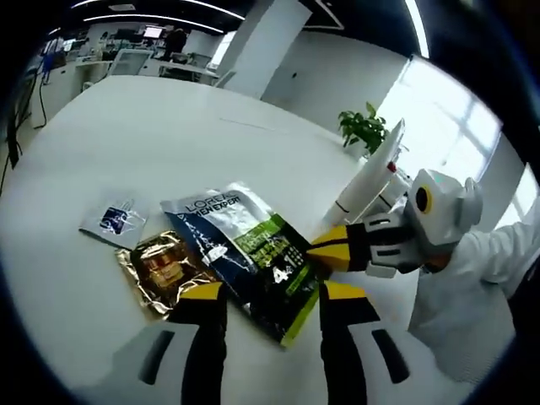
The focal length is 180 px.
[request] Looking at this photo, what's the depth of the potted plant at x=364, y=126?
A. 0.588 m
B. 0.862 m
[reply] B
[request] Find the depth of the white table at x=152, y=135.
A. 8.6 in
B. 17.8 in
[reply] A
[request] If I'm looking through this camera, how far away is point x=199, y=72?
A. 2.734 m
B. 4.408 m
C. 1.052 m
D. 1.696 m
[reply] D
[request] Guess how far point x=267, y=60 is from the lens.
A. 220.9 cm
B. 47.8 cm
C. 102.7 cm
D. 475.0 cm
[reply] A
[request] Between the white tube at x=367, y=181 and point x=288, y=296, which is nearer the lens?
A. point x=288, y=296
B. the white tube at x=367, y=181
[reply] A
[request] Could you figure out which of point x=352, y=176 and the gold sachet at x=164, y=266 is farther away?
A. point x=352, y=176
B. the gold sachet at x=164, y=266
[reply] A
